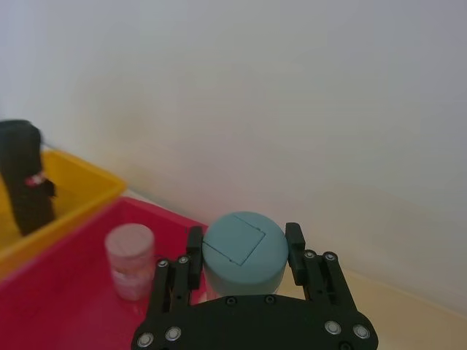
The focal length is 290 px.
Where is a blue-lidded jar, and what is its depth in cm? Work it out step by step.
Position in the image: (244, 251)
Opposite edges: (203, 254), (287, 251)
Apparent size = sqrt((287 - 203)**2 + (254 - 251)**2) = 84 px
Physical size ~ 4.7 cm
Distance from the camera = focal length * physical size / apparent size = 290 * 4.7 / 84 = 16.2 cm
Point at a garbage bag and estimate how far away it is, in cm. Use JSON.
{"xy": [25, 189], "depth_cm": 36.8}
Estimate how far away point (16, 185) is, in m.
0.36
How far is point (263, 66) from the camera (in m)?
0.32
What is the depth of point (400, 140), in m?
0.28
